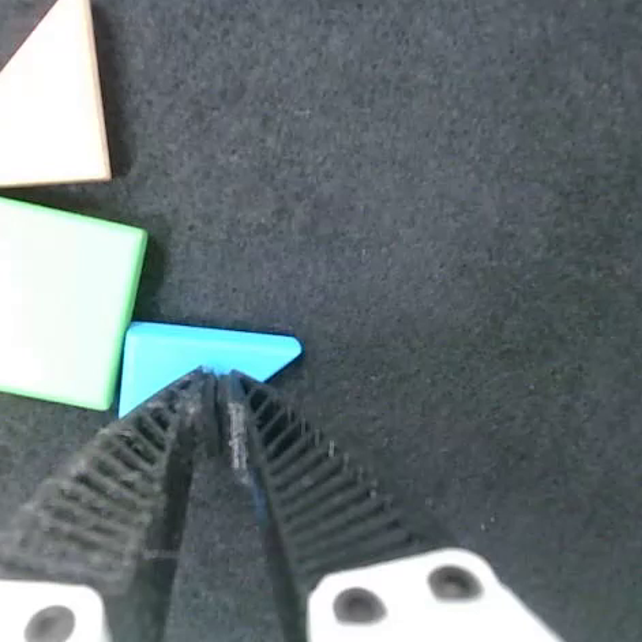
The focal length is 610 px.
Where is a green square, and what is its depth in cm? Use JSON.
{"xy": [33, 295], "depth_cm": 11.7}
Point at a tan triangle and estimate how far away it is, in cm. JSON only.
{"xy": [27, 116], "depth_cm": 11.7}
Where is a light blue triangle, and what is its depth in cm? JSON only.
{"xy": [246, 352], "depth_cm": 12.6}
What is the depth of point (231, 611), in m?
0.139
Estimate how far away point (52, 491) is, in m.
0.092
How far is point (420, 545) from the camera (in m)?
0.085
